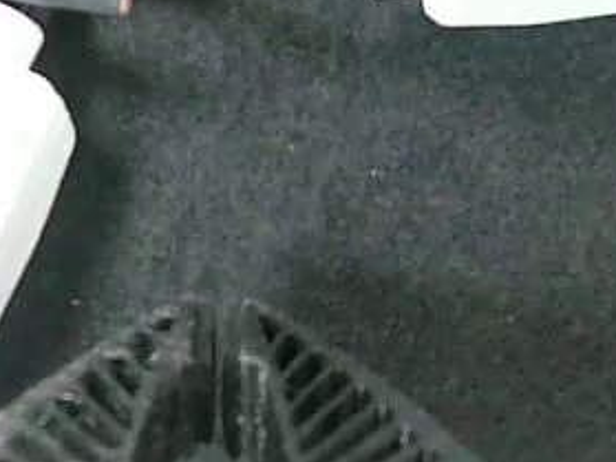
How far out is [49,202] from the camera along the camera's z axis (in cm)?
12.7

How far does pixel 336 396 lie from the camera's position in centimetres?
10.7

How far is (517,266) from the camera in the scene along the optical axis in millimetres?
134

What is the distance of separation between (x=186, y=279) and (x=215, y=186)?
0.043ft

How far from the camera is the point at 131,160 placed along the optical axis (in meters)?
0.135

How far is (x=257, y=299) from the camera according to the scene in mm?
134

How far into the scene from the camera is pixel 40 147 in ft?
0.402

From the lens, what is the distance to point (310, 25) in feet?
0.443

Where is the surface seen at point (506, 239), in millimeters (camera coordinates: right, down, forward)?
(26, 1, 134)

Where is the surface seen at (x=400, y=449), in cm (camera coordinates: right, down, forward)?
(0.9, 2.1, 10.0)

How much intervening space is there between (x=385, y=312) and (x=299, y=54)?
3.7cm

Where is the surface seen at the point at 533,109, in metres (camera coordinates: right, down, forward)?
(0.030, -0.016, 0.134)

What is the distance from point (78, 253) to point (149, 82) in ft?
0.082

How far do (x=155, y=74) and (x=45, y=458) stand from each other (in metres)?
0.058

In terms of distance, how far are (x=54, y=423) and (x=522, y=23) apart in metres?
0.078

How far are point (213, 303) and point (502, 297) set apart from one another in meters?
0.038

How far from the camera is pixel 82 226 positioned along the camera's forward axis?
0.135 meters

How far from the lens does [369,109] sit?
0.442 ft
